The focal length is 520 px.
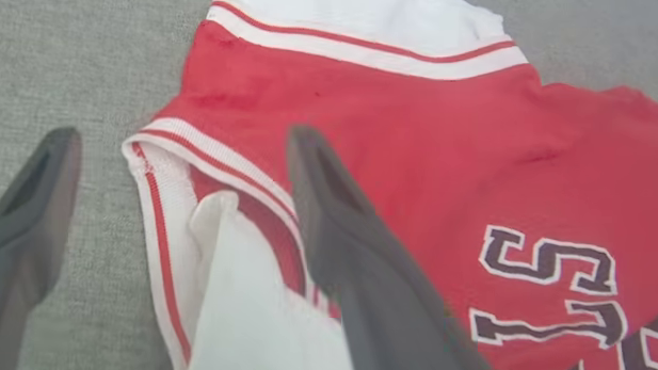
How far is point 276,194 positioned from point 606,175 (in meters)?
0.18

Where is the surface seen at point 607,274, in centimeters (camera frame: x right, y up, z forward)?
(12.1, -3.8, 27.2)

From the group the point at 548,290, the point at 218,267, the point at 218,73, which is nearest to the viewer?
the point at 218,267

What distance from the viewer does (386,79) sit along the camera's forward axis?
258 mm

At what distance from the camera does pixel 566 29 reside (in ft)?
1.20

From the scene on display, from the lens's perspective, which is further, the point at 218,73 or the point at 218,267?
the point at 218,73

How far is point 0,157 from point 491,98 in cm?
22.6

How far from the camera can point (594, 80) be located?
345mm

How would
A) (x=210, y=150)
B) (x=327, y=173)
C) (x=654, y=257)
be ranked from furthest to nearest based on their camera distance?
(x=654, y=257) → (x=210, y=150) → (x=327, y=173)

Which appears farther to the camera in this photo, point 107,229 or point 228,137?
point 228,137

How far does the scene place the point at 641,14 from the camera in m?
0.42

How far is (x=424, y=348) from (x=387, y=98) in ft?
0.64

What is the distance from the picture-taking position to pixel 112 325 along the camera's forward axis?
0.560 ft

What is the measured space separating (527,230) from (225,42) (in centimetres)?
15.9

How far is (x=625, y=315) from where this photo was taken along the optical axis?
267 mm

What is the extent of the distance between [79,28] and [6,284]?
182 mm

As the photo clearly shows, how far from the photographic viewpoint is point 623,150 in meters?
0.31

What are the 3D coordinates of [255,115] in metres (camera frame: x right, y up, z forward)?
(-0.031, 0.030, 0.223)

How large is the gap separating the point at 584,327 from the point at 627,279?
0.04m

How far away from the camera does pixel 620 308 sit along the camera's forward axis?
26.7 cm

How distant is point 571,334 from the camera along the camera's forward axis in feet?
0.82

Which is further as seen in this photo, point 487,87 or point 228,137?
point 487,87

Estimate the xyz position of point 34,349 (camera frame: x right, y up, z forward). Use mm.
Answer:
(-92, -53, 158)
